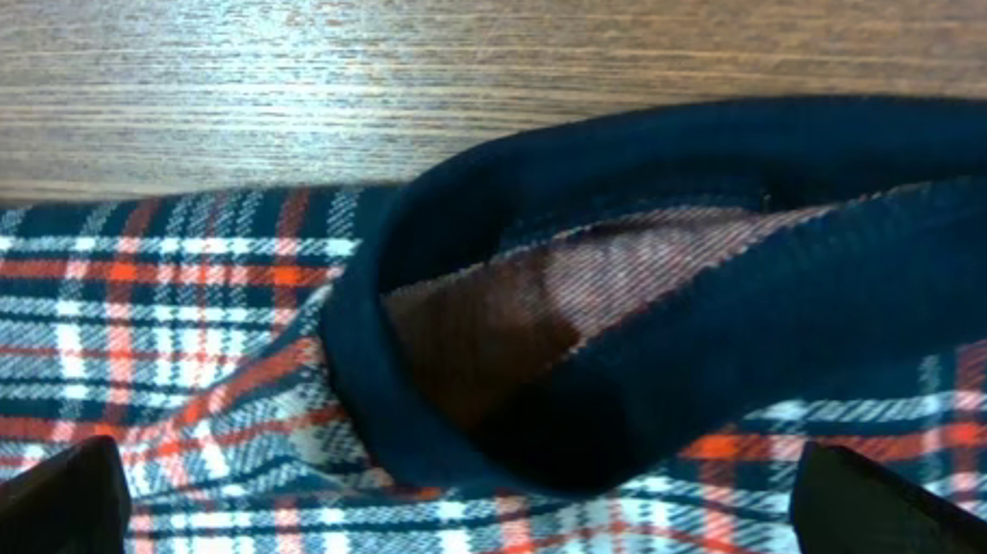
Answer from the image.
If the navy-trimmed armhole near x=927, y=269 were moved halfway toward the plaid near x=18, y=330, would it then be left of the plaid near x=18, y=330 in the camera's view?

no

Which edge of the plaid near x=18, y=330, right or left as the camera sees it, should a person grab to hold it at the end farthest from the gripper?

left

